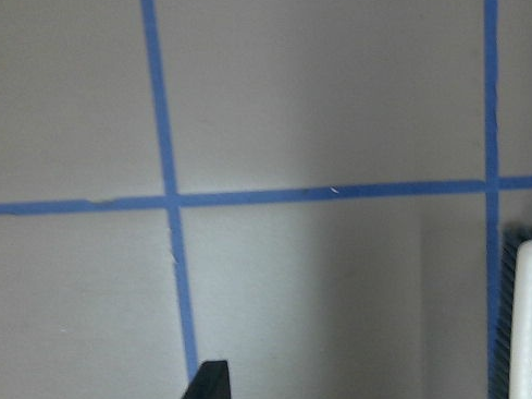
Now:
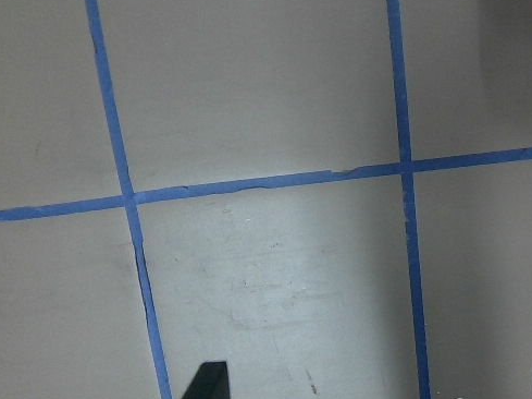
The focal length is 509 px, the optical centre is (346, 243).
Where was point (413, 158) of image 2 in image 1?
[180, 192]
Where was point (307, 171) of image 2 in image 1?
[60, 199]
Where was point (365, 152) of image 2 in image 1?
[124, 181]
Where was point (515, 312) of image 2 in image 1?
[297, 370]
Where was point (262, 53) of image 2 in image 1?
[9, 66]
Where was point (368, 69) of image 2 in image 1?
[126, 89]
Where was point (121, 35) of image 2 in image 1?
out of view
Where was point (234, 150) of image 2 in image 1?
out of view
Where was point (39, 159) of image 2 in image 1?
out of view
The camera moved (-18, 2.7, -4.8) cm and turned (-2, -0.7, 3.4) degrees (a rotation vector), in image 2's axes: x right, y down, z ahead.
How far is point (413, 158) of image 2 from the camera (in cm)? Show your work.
Match in image 1: (180, 192)
Lens distortion: small
Corrected for the turn = (180, 192) rotated by (2, 0.7, -3.4) degrees = (183, 184)
Parallax in x = 183 - 413 = -230 px
Pixels from centre = 183 - 346 = -163 px
Depth = (focal length * move right - pixels from centre * move ahead) / parallax = (509 * (-18) - (-163) * (-4.8)) / (-230) = (-9162 - 782.4) / (-230) = -9944.4 / (-230) = 43.2 cm
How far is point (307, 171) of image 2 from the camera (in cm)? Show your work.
Match in image 1: (60, 199)
Lens distortion: small
Corrected for the turn = (60, 199) rotated by (2, 0.7, -3.4) degrees = (65, 198)
Parallax in x = 65 - 307 = -242 px
Pixels from centre = 65 - 346 = -281 px
Depth = (focal length * move right - pixels from centre * move ahead) / parallax = (509 * (-18) - (-281) * (-4.8)) / (-242) = (-9162 - 1348.8) / (-242) = -10510.8 / (-242) = 43.4 cm
